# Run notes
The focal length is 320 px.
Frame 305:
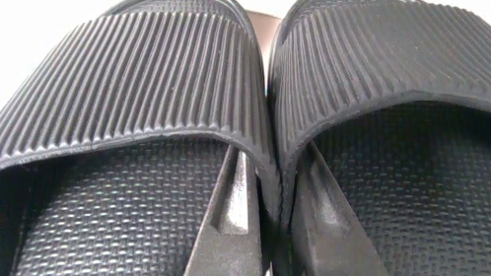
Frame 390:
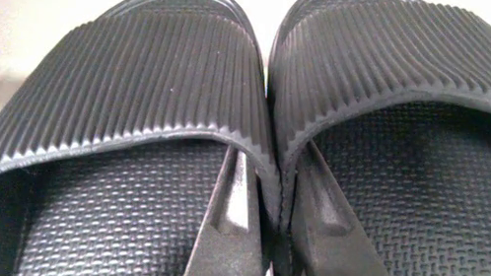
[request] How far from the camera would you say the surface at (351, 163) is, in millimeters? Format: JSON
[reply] {"answer_mm": 120}
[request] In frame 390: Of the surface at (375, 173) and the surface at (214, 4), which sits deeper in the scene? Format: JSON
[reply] {"answer": "surface at (214, 4)"}
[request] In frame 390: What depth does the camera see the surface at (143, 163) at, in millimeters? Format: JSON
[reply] {"answer_mm": 115}
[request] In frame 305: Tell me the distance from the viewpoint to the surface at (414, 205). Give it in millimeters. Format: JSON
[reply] {"answer_mm": 106}
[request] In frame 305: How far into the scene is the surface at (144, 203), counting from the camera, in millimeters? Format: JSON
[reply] {"answer_mm": 106}
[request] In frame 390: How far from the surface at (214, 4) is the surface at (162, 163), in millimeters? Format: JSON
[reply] {"answer_mm": 85}
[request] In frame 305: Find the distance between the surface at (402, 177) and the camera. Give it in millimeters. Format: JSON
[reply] {"answer_mm": 112}
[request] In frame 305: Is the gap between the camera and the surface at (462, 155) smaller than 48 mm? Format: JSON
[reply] {"answer": false}
